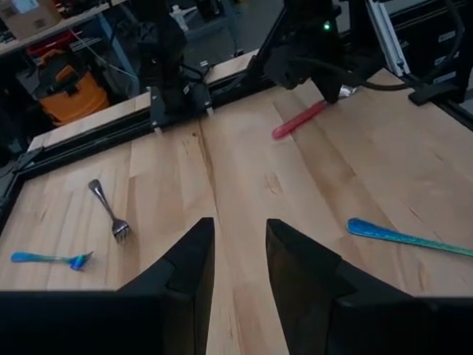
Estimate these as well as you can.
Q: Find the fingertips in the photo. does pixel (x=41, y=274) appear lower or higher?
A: Pixel (x=41, y=274) is lower in the photo.
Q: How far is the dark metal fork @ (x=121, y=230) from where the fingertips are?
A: I estimate 0.382 m.
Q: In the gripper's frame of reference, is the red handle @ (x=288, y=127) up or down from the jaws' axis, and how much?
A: The up/down move of the end effector in its own frame that lines it up with the red handle @ (x=288, y=127) is 0.038 m down.
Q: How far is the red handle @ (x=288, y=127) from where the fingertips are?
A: I estimate 0.419 m.
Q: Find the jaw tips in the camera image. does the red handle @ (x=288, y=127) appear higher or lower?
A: In the camera image, the red handle @ (x=288, y=127) appears higher than the jaw tips.
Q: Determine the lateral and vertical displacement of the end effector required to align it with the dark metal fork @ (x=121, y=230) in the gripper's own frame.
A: Move the gripper 0.150 m to the left and 0.168 m down.
